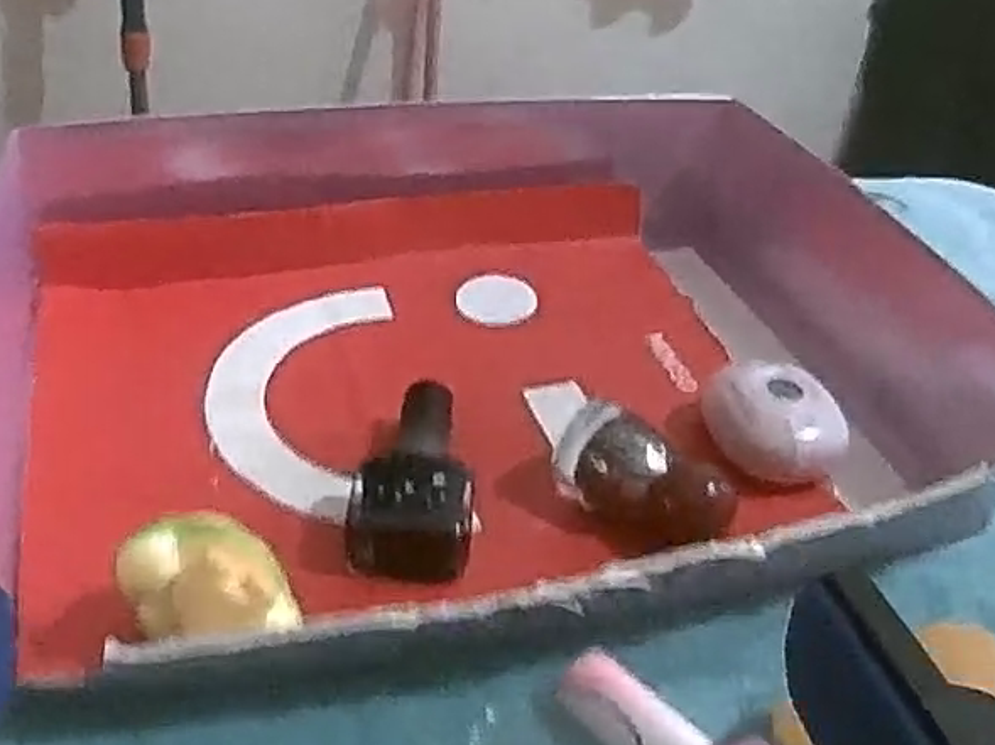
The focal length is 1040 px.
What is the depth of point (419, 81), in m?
1.359
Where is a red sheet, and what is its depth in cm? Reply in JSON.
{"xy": [144, 308], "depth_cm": 39.7}
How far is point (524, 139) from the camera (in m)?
0.436
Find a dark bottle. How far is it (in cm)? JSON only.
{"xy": [416, 499], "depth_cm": 28.5}
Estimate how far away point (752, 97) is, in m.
1.542
